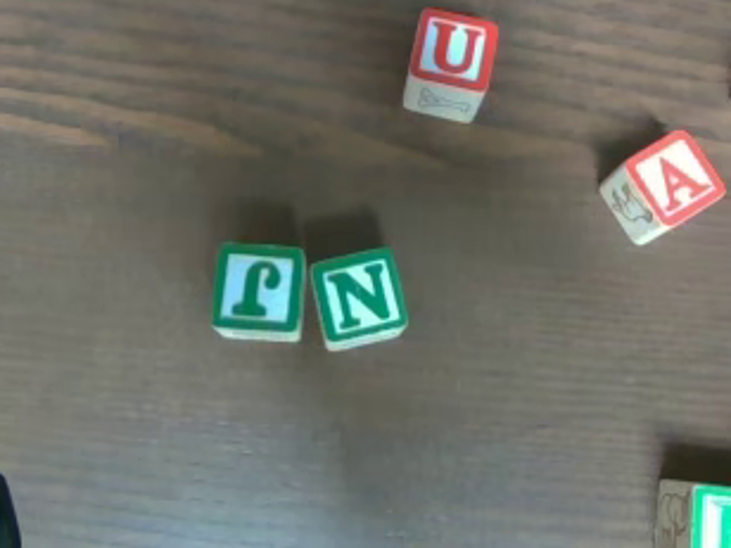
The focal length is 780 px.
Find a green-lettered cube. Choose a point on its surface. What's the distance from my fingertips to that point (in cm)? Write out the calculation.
Where the fingertips would meet: at (381, 518), depth ≈ 9.5 cm
Green-lettered cube: at (259, 269), depth ≈ 26.8 cm
Forward = object depth - fingertip depth = 26.8 - 9.5 = 17.3 cm
Right of the fingertips ≈ -4.4 cm
Down from the fingertips ≈ -2.5 cm
Distance = sqrt(forward^2 + right^2 + down^2) = sqrt(17.3^2 + (-4.4)^2 + (-2.5)^2) = 18.0 cm
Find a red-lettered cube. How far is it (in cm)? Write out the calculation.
Pixel: (660, 188)
Edge pixels: (617, 216), (706, 157)
Apparent size = sqrt((706 - 617)^2 + (216 - 157)^2) = 107 px
Real size ≈ 3.9 cm
Distance from the camera = focal length * real size / apparent size = 780 * 3.9 / 107 = 28.4 cm
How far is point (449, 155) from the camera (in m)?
0.31
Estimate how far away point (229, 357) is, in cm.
29.0
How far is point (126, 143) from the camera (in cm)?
30.6
